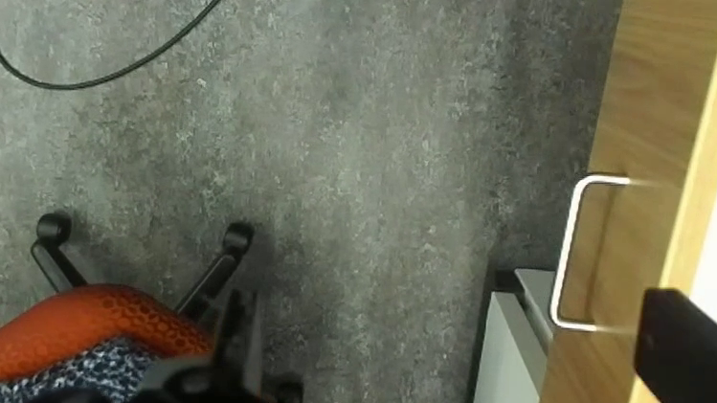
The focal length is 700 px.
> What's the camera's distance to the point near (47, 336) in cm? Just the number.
80
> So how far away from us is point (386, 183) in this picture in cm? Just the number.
129
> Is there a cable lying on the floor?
Yes, a dark cable lies on the floor.
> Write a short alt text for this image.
Grey office floor beside wood-look furniture
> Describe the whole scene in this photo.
The view looks down on a mottled grey floor, with a dark cable curving across the upper left. At the lower left are black casters on chair legs, along with bright orange and speckled dark fabric. On the right is wood-look furniture with a metal handle, next to a pale boxy object on the floor.
